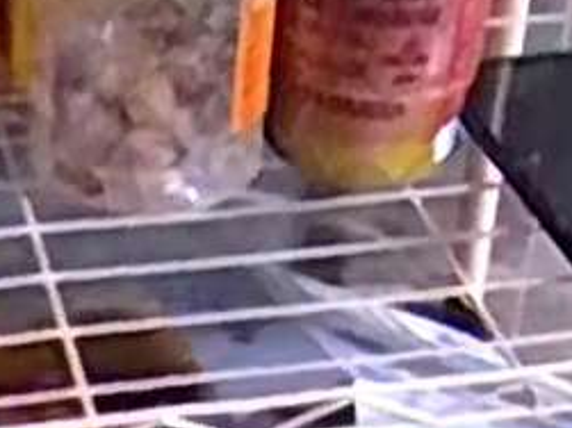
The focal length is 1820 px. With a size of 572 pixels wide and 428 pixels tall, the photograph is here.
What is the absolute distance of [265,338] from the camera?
676 millimetres

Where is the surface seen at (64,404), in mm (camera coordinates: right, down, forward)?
(-69, 59, 567)

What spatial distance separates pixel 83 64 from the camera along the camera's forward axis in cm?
63.8

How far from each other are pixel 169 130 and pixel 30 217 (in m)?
0.060

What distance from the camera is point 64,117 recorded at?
25.36 inches

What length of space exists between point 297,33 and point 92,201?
96 mm

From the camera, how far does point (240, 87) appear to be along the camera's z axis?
2.109 ft

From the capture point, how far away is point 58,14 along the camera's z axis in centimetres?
63.6

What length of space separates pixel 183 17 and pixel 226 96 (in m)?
0.036

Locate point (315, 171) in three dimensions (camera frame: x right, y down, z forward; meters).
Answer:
(0.011, -0.016, 0.690)

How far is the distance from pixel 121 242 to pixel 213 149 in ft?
0.164

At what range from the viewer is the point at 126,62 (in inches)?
24.95

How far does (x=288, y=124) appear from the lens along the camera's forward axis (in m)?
0.684

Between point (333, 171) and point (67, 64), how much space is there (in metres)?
0.112

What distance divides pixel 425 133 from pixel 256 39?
78 millimetres

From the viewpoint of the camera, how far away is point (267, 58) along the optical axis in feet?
2.134

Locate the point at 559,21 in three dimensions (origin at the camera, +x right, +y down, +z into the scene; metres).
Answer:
(0.133, -0.094, 0.883)

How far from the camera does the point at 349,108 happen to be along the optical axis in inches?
26.04
